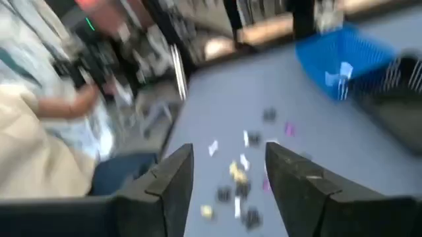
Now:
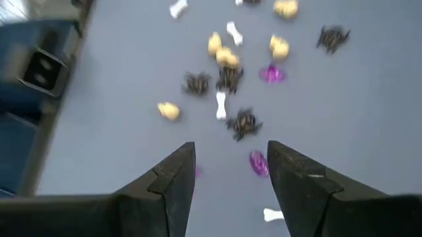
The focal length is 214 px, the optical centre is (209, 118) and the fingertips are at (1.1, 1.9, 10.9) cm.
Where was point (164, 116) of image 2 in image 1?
[204, 215]
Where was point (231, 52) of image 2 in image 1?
[243, 173]
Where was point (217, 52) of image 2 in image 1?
[234, 173]
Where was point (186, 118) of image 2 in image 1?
[217, 217]
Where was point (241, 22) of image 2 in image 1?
[248, 154]
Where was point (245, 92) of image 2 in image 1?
[252, 198]
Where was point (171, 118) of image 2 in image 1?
[208, 216]
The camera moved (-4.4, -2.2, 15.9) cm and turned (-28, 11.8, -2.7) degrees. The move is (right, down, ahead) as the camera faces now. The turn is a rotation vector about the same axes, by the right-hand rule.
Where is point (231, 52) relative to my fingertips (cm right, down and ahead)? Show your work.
Same point in image 1: (243, 173)
Lens distortion: small
With the camera's turn undone = (243, 173) rotated by (28, -11.8, 2.7) degrees = (198, 66)
Disparity in x = 198 - 231 = -33 px
Pixels from centre = 198 - 209 = -11 px
Depth = (focal length * move right - pixels from centre * move ahead) / disparity = (214 * (-4.4) - (-11) * 15.9) / (-33) = (-941.6 - (-174.9)) / (-33) = -766.7 / (-33) = 23.2 cm
Right of the camera = (x - centre x) * depth / focal length = (231 - 209) * 23.2 / 214 = 2.4 cm
Down from the camera = (y - centre y) * depth / focal length = (52 - 118) * 23.2 / 214 = -7.2 cm
From the fingertips = (right, down, depth) - fingertips = (2.4, -7.2, 23.2) - (1.1, 1.9, 10.9) = (1.3, -9.1, 12.3) cm
Between the fingers? no
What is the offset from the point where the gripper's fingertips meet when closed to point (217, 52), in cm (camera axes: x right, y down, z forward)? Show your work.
Same point in image 1: (234, 173)
Lens distortion: small
With the camera's turn undone = (234, 173) rotated by (28, -11.8, 2.7) degrees = (189, 66)
Disparity in x = 189 - 217 = -28 px
Pixels from centre = 189 - 209 = -20 px
Depth = (focal length * move right - pixels from centre * move ahead) / disparity = (214 * (-4.4) - (-20) * 15.9) / (-28) = (-941.6 - (-318)) / (-28) = -623.6 / (-28) = 22.3 cm
Right of the camera = (x - centre x) * depth / focal length = (217 - 209) * 22.3 / 214 = 0.8 cm
Down from the camera = (y - centre y) * depth / focal length = (52 - 118) * 22.3 / 214 = -6.9 cm
From the fingertips = (right, down, depth) - fingertips = (0.8, -6.9, 22.3) - (1.1, 1.9, 10.9) = (-0.3, -8.8, 11.4) cm
Between the fingers? no
